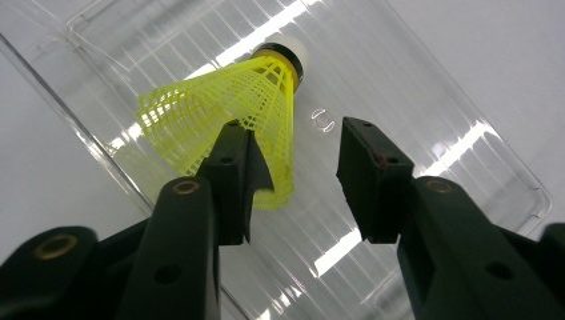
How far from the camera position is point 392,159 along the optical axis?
84mm

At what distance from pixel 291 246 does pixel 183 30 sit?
0.13 meters

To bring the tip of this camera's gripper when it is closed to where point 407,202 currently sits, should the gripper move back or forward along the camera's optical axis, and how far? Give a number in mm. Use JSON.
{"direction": "back", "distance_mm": 25}

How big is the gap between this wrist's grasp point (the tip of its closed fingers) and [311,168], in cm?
5.4

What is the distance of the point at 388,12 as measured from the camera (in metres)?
0.17

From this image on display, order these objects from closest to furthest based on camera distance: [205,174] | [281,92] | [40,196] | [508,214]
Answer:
[205,174]
[281,92]
[40,196]
[508,214]

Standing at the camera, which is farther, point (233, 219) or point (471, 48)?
point (471, 48)

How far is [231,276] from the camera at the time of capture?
152 millimetres

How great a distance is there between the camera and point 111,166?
0.15 m

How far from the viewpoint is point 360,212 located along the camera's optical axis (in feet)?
0.31

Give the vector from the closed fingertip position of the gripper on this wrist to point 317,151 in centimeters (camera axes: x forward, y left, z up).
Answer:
(5.3, -1.5, 0.0)

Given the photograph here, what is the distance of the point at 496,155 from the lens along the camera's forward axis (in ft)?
0.56

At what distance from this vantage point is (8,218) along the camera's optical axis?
0.14 meters

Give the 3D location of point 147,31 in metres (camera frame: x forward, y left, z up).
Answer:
(0.156, 0.074, 0.070)

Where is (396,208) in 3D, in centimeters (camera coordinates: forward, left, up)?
(8.5, -3.3, -1.4)

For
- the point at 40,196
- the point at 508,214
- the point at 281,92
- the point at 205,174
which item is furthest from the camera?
the point at 508,214

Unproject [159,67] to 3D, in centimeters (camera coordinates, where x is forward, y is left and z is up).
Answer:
(15.6, 6.7, 5.0)

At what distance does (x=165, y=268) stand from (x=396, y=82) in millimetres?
158

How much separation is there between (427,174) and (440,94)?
0.157 feet

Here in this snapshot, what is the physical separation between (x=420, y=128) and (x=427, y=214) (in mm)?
110

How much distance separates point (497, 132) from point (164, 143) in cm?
18.6

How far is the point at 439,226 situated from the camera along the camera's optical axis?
0.214ft

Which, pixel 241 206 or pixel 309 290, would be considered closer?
pixel 241 206

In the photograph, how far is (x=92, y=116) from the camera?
0.496 feet

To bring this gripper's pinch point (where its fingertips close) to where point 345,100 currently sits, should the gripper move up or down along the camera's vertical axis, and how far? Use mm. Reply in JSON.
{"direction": "up", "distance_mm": 29}

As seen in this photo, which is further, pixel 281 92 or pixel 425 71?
pixel 425 71

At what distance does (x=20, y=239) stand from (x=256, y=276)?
0.397 ft
